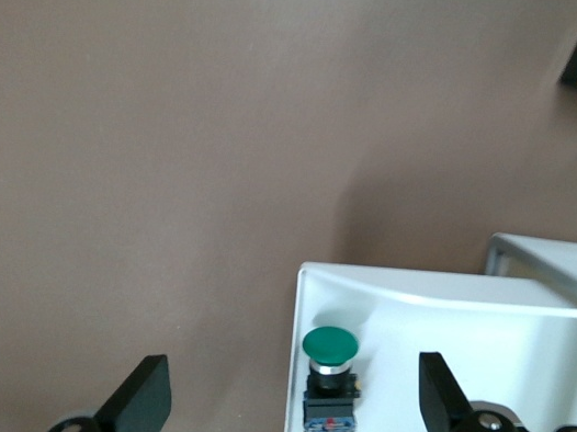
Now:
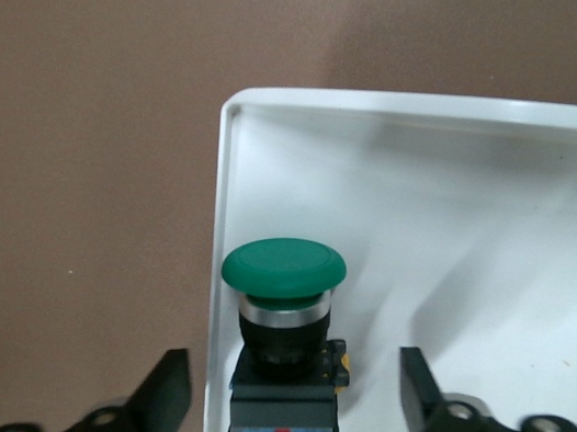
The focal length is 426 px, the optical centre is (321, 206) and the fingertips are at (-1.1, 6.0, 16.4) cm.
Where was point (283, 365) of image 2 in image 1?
[330, 389]
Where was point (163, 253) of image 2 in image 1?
[243, 314]
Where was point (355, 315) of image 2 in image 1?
[360, 360]
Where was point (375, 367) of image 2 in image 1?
[371, 385]
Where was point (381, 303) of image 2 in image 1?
[373, 355]
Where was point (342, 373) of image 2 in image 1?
[356, 391]
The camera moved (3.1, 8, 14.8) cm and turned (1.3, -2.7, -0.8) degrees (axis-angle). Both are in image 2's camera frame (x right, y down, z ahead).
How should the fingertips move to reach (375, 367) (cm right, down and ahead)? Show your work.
Same point in image 1: (371, 385)
Lens distortion: small
With the camera's turn undone = (371, 385) rotated by (-1.3, 2.7, 0.8) degrees = (389, 399)
Disparity in y = 399 - 367 = 32 px
Pixels from centre = 399 - 206 = 193 px
Depth = (focal length * move down - pixels from centre * move ahead) / disparity = (426 * 8 - 193 * 14.8) / 32 = (3408 - 2856.4) / 32 = 551.6 / 32 = 17.2 cm
Right of the camera = (x - centre x) * depth / focal length = (375 - 321) * 17.2 / 426 = 2.2 cm
Down from the camera = (y - centre y) * depth / focal length = (367 - 206) * 17.2 / 426 = 6.5 cm
Offset = (right, down, depth) - fingertips = (2.2, 6.5, 17.2) - (-1.1, 6.0, 16.4) = (3.3, 0.5, 0.8) cm
Is that point where the fingertips would close? maybe
